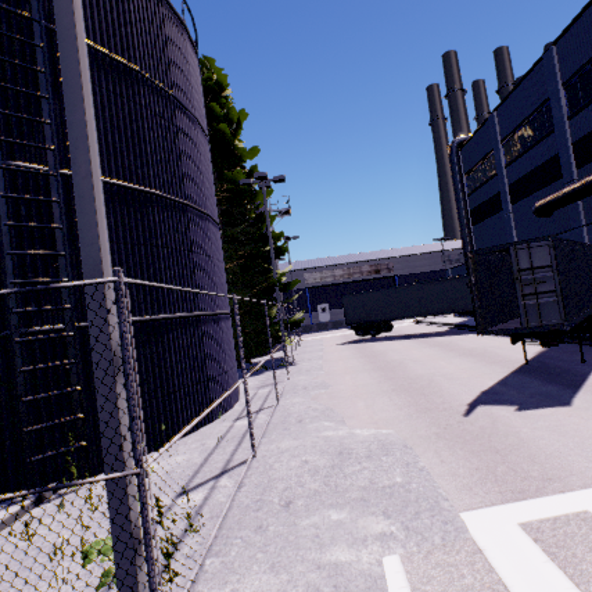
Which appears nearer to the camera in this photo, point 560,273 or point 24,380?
point 24,380

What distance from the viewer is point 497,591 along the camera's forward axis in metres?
3.84

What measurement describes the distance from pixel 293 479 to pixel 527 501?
3495 millimetres

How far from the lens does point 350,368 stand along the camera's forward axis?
64.5 ft

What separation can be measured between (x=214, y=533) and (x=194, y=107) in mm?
12676

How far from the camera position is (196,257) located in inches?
509

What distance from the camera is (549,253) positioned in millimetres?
10440

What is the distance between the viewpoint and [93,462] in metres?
9.36

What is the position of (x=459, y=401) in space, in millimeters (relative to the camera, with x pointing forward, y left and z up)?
(10624, -4083, -2612)

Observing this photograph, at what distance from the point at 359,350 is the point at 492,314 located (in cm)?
1477

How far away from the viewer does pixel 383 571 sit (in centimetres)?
448

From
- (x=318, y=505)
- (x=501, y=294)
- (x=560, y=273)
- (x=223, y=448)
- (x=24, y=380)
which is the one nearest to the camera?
(x=318, y=505)

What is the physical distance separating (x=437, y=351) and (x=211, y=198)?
1243cm

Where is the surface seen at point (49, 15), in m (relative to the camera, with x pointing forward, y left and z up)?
(9.79, 5.03, 5.82)

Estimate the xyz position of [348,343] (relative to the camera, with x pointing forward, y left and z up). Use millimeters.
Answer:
(33213, -4114, -3533)

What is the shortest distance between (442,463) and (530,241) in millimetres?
6760

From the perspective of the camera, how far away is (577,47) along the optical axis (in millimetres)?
20268

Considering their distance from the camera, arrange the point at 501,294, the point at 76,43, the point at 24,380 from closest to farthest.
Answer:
the point at 76,43, the point at 24,380, the point at 501,294

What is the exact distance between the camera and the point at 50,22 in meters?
9.79

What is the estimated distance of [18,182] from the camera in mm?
8967

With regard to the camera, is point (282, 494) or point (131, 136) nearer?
point (282, 494)

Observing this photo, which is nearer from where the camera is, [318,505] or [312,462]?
[318,505]

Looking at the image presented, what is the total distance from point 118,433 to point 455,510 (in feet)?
13.1
